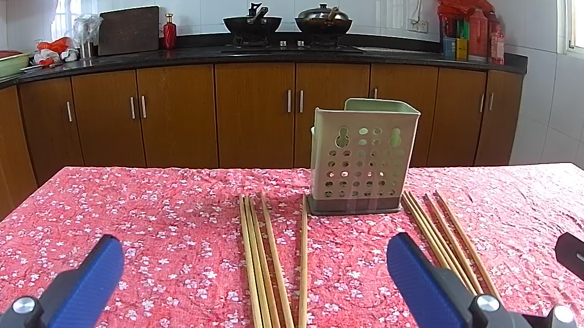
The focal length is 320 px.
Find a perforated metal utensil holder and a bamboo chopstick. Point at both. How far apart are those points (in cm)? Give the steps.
Perforated metal utensil holder: at (362, 145), depth ≈ 37.0 cm
Bamboo chopstick: at (271, 236), depth ≈ 35.7 cm
Difference in the image plane ≈ 15.3 cm
Depth difference = 37.0 - 35.7 = 1.3 cm
Total distance = √(difference in the image plane² + depth difference²) = √(15.3² + 1.3²) = 15.4 cm
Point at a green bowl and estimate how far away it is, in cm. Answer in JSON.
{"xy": [3, 68], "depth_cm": 152.8}
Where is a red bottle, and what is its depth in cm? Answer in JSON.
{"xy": [170, 30], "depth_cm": 179.5}
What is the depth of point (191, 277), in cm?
29.7
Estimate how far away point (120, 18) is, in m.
1.768
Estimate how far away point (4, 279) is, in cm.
25.2
